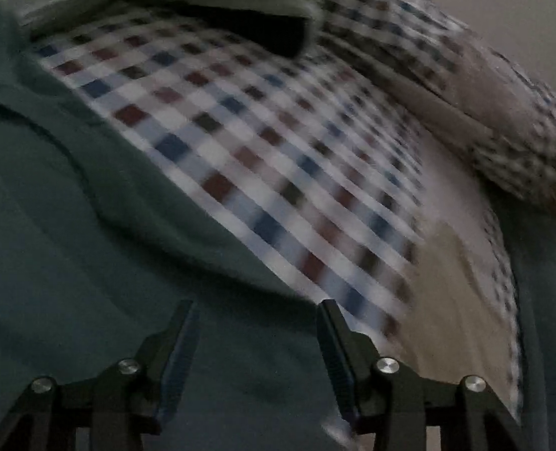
Pixel (x=372, y=397) appears at a camera distance of 2.6in.
Weighing pixel (x=133, y=47) against pixel (x=434, y=98) for camera distance, the nearer is pixel (x=133, y=47).
Between pixel (x=300, y=88) and pixel (x=297, y=216), the greater distance from the camera belongs to pixel (x=300, y=88).
